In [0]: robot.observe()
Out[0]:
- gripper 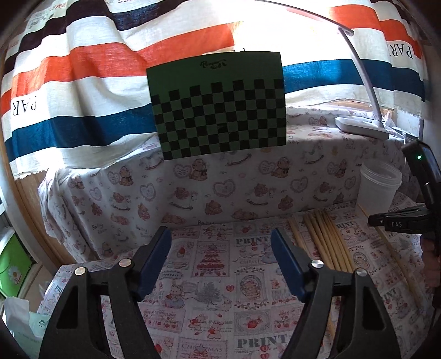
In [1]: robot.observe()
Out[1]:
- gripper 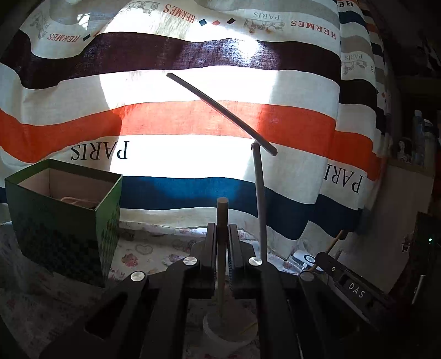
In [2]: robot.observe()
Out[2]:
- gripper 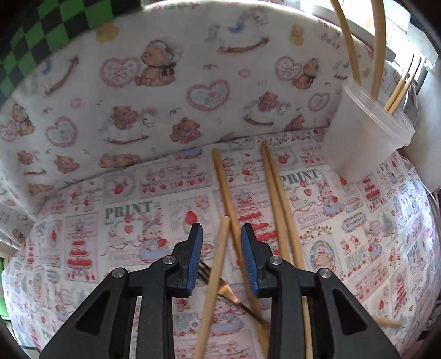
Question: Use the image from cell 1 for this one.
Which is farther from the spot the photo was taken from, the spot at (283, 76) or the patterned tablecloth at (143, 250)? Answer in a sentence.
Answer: The patterned tablecloth at (143, 250) is farther.

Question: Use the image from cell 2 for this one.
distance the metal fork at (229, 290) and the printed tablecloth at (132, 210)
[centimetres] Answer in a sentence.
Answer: That's roughly 10.9 cm.

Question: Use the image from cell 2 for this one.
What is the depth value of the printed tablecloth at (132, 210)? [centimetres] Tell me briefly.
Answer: Maybe 14.2 cm.

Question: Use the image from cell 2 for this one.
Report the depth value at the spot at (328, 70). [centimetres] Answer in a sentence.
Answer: The spot at (328, 70) sits about 11.5 cm away.

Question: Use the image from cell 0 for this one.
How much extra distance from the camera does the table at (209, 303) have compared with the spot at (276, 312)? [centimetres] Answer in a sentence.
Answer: That's about 2.4 cm.

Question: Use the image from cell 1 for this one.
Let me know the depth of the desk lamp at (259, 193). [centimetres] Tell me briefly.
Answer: 26.1 cm from the camera.

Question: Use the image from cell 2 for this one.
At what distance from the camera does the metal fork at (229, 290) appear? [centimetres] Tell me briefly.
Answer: Around 11.1 cm.

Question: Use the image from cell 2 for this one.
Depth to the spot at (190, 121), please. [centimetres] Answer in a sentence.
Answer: I'd say 14.2 cm.

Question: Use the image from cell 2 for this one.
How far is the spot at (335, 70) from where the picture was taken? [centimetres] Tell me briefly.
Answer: 11.5 cm from the camera.

